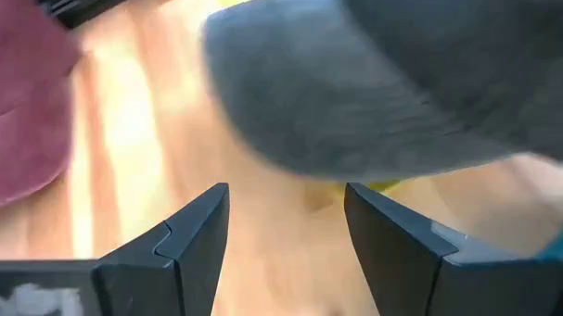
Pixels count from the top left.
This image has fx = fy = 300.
Q1. left/right + up/down from the gripper axis to the hat located at (23,52)
Use millimetres. Answer in JSON. Count right and up as positive.
A1. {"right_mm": -228, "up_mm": 42}

Q2. Measured only along the gripper's pointing direction, how far away from the fingertips is the hat located at (23,52), in millimetres? Answer in JSON.
A2. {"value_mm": 187}

